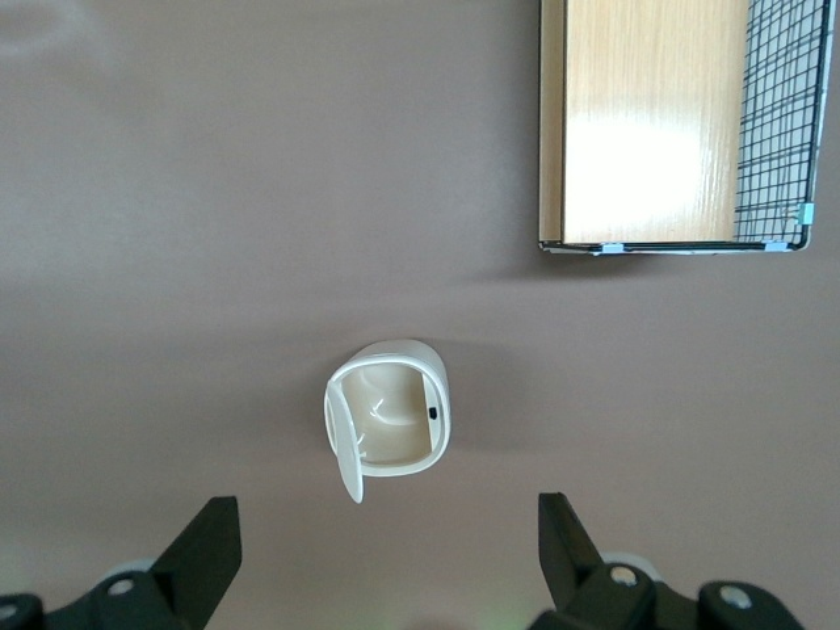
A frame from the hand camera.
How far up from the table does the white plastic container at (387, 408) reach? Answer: 0.190 m
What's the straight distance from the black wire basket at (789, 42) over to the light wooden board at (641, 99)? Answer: 0.110 m
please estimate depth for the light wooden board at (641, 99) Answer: 0.454 m
